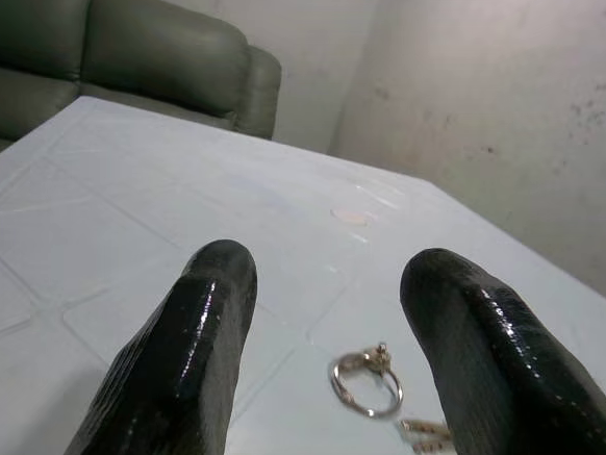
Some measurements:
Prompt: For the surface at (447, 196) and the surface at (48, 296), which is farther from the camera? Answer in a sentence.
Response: The surface at (447, 196) is further away.

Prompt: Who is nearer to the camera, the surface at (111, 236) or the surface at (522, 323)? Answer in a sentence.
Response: The surface at (522, 323) is the nearer one.

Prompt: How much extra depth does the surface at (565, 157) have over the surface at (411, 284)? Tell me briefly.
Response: 804 mm farther.

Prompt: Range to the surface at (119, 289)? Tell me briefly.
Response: Around 250 mm.

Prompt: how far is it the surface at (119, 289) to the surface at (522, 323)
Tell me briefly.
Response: Around 233 mm, point to point.

